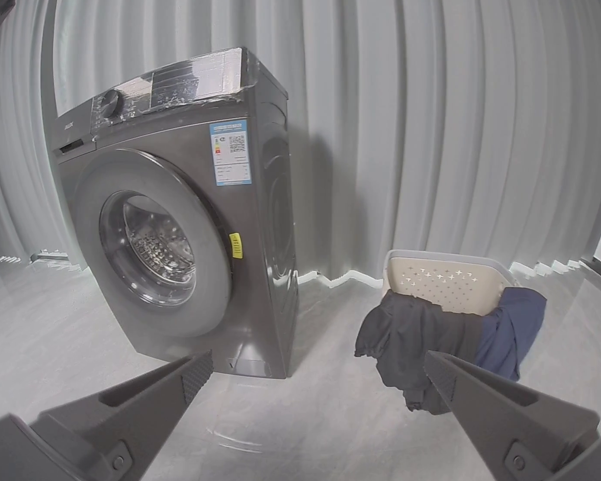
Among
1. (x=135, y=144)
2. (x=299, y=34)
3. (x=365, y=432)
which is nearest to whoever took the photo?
(x=135, y=144)

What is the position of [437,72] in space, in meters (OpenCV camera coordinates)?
(0.531, -0.671, 0.667)

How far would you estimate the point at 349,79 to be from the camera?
0.765m

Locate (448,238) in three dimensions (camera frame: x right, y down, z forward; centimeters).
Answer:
(73.1, -0.9, 98.3)

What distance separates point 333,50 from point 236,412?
1.259 metres

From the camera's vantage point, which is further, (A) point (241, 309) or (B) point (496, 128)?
(B) point (496, 128)

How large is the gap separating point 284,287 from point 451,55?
116.4 cm

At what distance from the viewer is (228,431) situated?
0.493m

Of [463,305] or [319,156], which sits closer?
[463,305]

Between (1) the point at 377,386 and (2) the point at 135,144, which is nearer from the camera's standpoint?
(2) the point at 135,144

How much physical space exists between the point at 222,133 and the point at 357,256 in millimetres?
918

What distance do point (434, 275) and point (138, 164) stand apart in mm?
826

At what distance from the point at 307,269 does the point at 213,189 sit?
800mm

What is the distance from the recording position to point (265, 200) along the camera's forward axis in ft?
1.459

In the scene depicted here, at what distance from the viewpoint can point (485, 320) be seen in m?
0.397

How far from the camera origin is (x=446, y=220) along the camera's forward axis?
962 millimetres

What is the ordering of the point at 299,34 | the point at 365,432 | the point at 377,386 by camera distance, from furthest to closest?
1. the point at 299,34
2. the point at 377,386
3. the point at 365,432

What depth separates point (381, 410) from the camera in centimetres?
52.4

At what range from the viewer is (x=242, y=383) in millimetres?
641

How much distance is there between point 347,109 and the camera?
0.809 m

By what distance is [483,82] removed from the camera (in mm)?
674

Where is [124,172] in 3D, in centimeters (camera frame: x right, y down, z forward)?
(-35.3, -13.5, 37.7)

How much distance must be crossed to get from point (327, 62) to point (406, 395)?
3.755 feet
